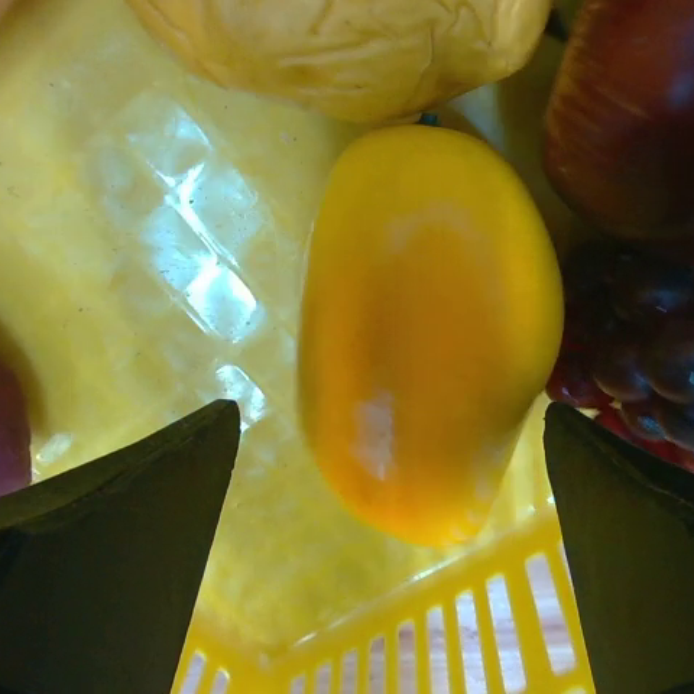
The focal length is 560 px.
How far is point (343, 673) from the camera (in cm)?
23.0
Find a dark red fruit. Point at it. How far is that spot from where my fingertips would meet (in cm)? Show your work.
Where the fingertips would meet: pixel (389, 417), depth ≈ 14.9 cm
Dark red fruit: pixel (686, 357), depth ≈ 12.1 cm
Ahead = object depth - fingertip depth = 12.1 - 14.9 = -2.8 cm
Right of the fingertips ≈ 6.5 cm
Down from the fingertips ≈ -1.6 cm
Distance = sqrt(ahead^2 + right^2 + down^2) = sqrt((-2.8)^2 + 6.5^2 + (-1.6)^2) = 7.3 cm
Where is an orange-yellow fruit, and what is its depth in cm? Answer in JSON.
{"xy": [428, 339], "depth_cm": 12.0}
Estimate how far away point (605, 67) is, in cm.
10.0
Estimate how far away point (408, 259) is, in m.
0.116
